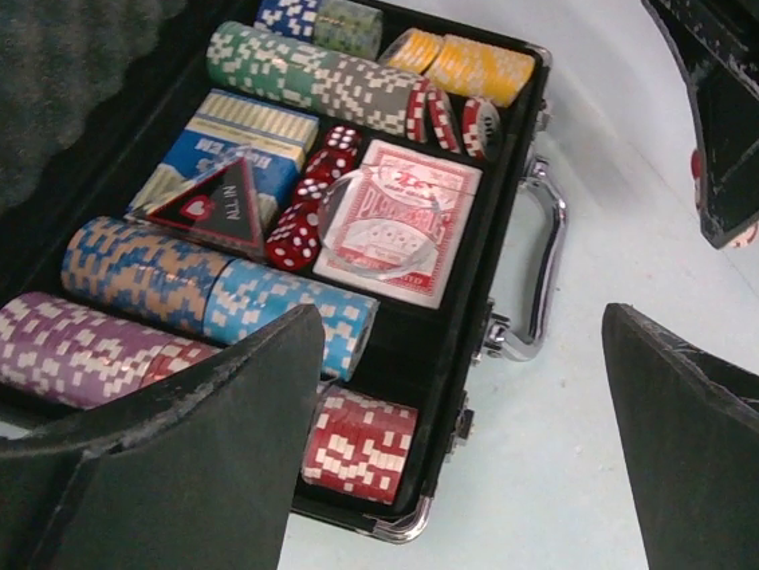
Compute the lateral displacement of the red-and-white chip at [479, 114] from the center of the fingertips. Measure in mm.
right: 11 mm

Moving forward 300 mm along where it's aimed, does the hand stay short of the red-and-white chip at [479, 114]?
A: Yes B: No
B

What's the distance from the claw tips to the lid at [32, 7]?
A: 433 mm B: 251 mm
B

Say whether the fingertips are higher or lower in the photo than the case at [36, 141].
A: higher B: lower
B

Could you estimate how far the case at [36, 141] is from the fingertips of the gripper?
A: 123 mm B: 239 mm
B

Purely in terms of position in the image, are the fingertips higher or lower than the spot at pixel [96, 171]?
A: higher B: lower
B

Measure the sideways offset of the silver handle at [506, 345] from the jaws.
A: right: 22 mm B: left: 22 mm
A

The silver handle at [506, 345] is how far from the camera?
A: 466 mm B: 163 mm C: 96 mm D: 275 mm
D

